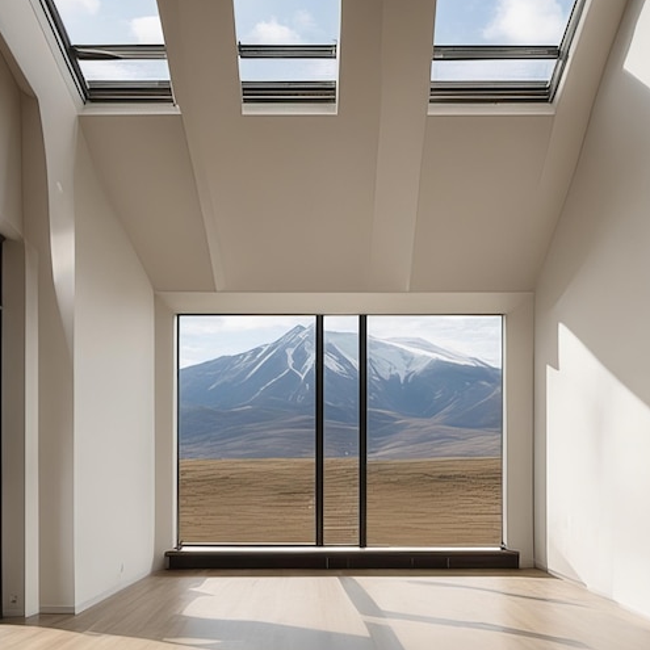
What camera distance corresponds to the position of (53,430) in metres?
6.99

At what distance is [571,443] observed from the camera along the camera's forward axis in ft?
27.4

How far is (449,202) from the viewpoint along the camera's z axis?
27.6ft

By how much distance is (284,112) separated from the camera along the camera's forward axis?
7.62m

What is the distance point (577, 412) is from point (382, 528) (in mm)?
2637

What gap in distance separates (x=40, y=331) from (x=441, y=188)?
3.60m

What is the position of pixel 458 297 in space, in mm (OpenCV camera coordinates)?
(1354, -278, 9509)

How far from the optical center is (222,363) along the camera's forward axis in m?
10.0

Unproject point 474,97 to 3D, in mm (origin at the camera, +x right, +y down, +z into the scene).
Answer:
(1227, -1860, 7746)

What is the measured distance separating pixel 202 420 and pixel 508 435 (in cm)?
322

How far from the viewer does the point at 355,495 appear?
9821 mm

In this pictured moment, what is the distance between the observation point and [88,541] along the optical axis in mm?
7308

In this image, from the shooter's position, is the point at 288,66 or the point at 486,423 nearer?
the point at 288,66

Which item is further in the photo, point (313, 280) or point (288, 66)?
point (313, 280)

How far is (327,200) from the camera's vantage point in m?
8.31

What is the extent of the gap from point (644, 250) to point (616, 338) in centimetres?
81

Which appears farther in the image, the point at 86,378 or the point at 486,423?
the point at 486,423

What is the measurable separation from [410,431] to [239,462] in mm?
1852

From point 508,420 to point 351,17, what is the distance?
4.60 meters

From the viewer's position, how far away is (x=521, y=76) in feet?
25.3

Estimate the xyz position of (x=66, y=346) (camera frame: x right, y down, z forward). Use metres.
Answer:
(-1.93, 0.16, 7.03)
